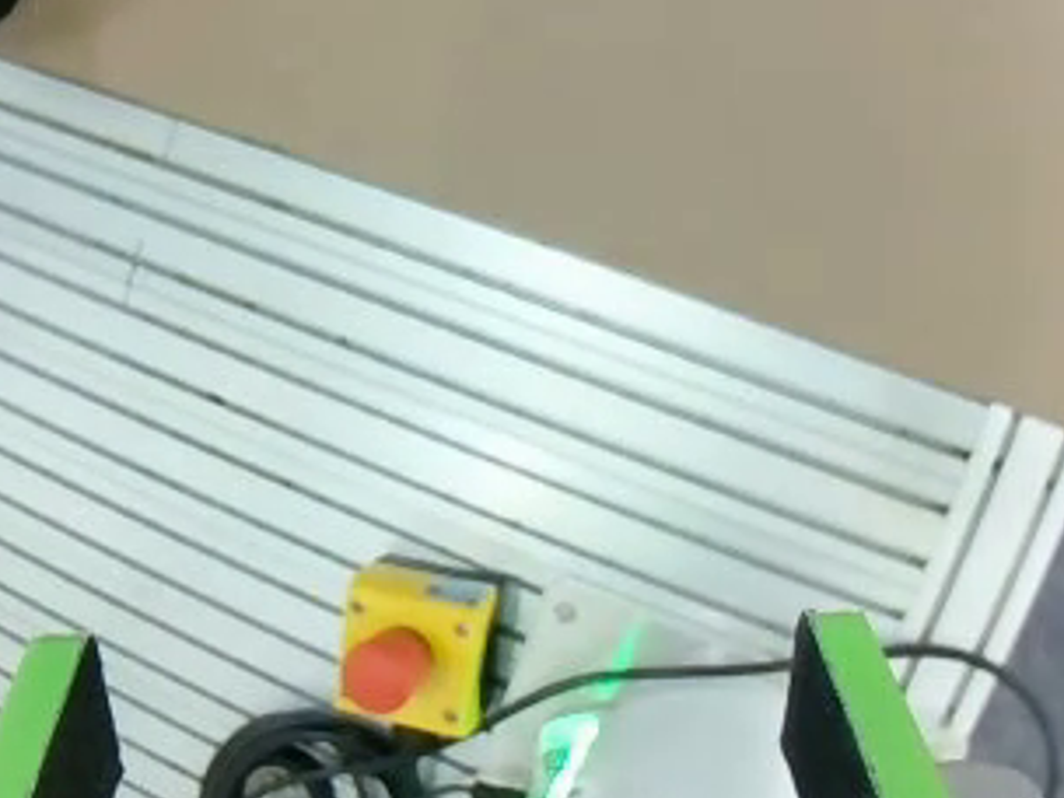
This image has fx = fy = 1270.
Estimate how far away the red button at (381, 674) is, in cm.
64.9
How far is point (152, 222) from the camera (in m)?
0.731
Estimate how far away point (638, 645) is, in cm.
65.7
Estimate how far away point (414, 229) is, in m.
0.679
